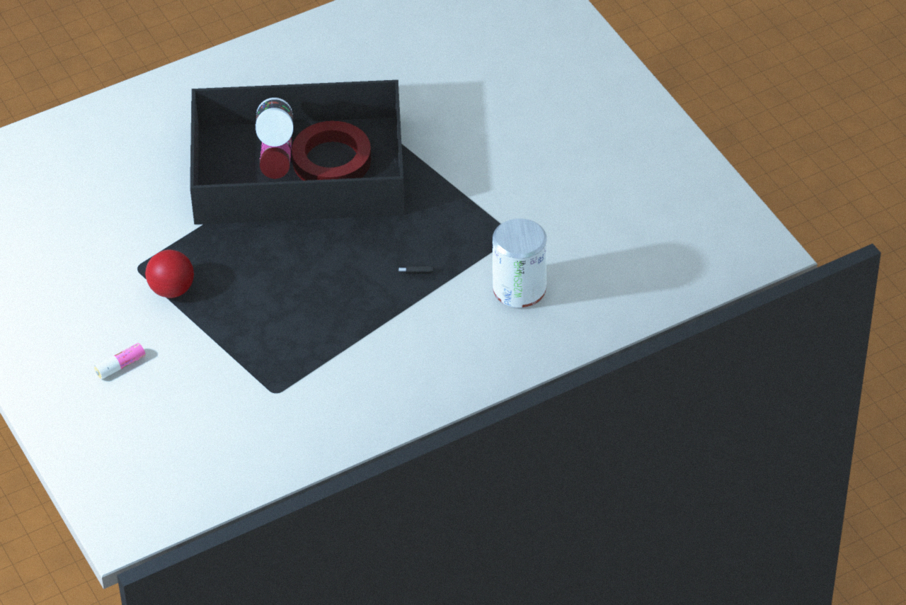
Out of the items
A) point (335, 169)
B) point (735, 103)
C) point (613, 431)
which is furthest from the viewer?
point (735, 103)

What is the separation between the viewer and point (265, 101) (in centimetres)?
416.5

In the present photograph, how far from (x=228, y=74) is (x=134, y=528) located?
2.796 ft

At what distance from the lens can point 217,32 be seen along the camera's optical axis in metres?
5.568

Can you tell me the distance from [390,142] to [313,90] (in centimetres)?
13.4

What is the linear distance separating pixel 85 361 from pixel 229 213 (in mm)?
317

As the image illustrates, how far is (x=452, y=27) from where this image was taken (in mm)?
4422

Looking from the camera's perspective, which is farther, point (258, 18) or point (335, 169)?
point (258, 18)

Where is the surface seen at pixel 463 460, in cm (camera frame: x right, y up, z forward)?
(1.4, -20.3, 376.4)

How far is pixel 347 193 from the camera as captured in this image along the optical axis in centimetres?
412.5

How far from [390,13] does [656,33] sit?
3.956 feet

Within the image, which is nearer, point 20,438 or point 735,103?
point 20,438

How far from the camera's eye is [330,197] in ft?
13.545

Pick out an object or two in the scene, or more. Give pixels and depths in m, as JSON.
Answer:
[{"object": "plug", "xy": [417, 269], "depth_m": 4.081}]

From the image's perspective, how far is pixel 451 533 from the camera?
152.08 inches

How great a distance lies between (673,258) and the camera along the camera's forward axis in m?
4.103

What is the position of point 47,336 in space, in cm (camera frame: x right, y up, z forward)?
(-55.9, -4.6, 402.3)

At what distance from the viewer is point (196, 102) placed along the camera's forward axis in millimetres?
4248
